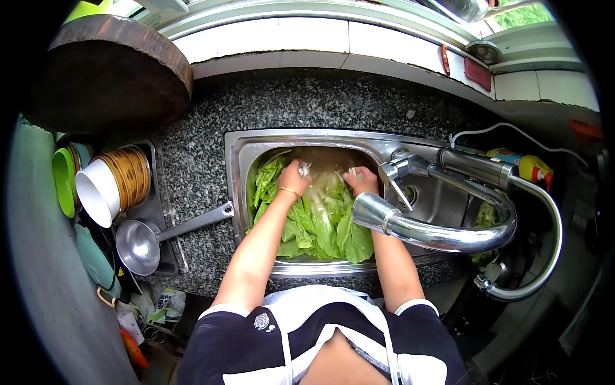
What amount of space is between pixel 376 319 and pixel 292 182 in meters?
0.34

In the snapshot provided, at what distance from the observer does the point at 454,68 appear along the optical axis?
0.22 meters

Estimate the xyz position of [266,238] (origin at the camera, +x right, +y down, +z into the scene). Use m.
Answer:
(-0.089, 0.076, 0.382)

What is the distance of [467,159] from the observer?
0.32 meters

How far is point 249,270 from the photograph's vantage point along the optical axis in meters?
0.33

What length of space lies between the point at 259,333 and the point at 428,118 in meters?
0.54

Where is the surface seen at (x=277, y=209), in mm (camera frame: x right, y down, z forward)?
(-72, 20, 414)

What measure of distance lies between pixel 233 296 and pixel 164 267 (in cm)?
35.4

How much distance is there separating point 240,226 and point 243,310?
0.24m

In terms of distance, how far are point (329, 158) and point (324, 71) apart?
256 millimetres

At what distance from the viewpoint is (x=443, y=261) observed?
0.52 m

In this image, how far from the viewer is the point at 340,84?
357mm

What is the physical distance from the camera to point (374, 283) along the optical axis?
524mm

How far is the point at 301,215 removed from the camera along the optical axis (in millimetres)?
519

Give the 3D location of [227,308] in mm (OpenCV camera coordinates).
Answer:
(-124, 160, 242)

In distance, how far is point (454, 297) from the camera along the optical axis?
2.468 ft

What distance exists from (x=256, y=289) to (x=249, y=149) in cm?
29.0

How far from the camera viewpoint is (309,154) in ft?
1.69
